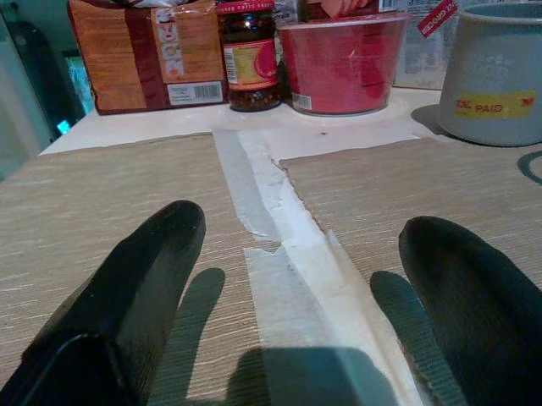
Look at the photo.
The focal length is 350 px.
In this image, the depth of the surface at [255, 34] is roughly 13.7 inches.
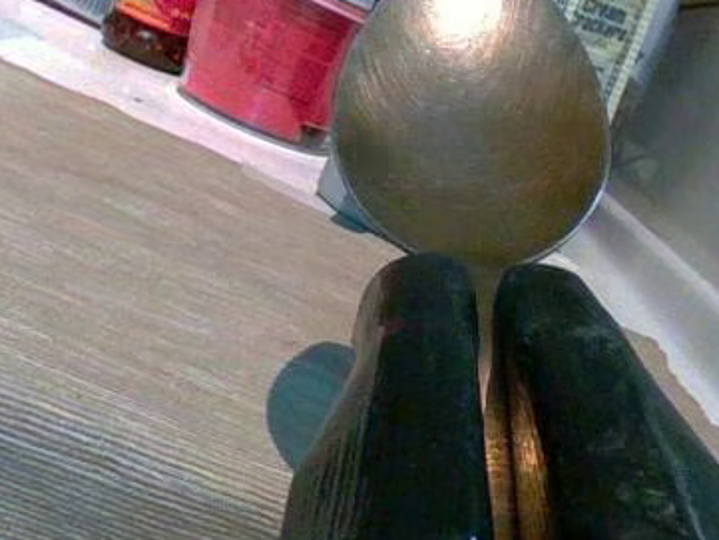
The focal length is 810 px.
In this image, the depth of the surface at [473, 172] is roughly 4.9 inches.
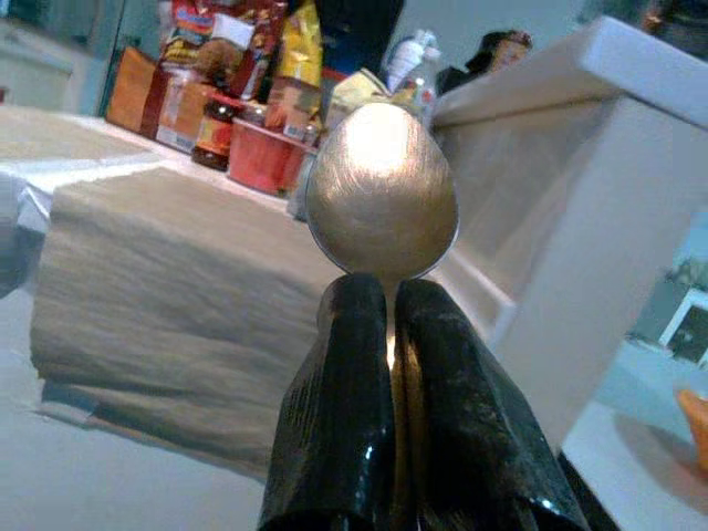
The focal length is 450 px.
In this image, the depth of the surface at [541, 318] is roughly 13.4 inches.
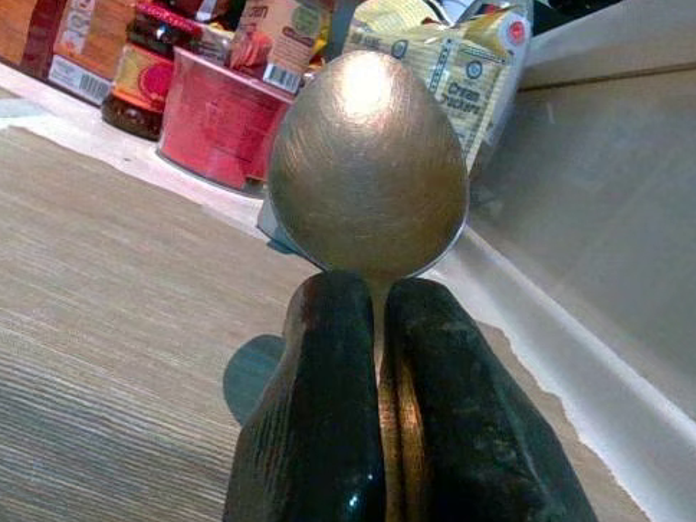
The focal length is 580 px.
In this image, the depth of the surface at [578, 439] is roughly 10.4 inches.
